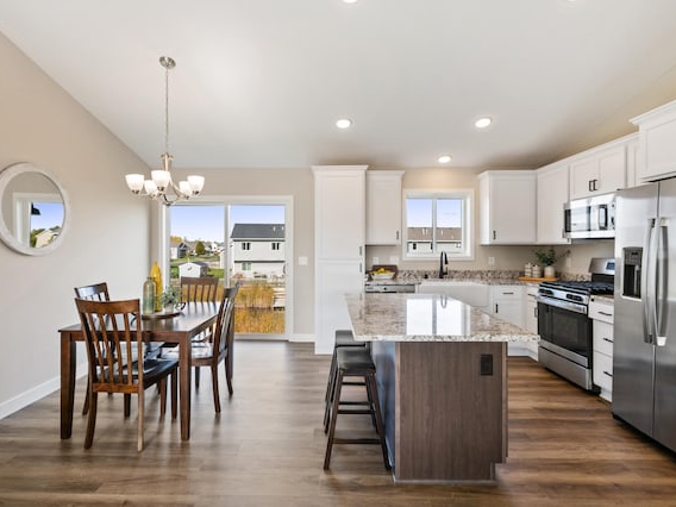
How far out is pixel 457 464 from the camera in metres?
2.17

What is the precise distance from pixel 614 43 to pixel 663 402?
274cm

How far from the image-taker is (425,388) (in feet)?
7.03

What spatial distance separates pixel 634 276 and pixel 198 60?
3.87 meters

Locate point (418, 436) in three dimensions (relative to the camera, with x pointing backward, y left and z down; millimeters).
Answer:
(-2155, -452, 1031)

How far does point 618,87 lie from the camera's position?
368 centimetres

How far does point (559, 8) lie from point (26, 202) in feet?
14.8

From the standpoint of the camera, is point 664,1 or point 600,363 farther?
point 600,363

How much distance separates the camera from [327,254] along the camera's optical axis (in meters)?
4.75

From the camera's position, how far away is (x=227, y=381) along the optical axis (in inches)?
135

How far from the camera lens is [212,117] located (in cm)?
414

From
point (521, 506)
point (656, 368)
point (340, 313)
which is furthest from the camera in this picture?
point (340, 313)

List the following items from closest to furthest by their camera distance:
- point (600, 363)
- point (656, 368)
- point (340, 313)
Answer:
point (656, 368), point (600, 363), point (340, 313)

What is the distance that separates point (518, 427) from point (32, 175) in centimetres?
448

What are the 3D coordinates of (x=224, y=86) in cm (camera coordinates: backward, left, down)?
(-362, 110, -161)

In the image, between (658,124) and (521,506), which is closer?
(521,506)

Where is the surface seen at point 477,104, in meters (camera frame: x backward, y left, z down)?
(-3.91, -1.42, -1.53)

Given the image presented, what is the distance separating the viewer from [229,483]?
214cm

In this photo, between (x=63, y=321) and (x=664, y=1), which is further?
(x=63, y=321)

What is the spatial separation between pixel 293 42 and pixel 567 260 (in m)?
4.14

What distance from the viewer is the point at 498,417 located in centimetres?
215

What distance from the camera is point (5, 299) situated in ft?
9.86

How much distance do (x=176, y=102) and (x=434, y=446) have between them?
12.7 feet
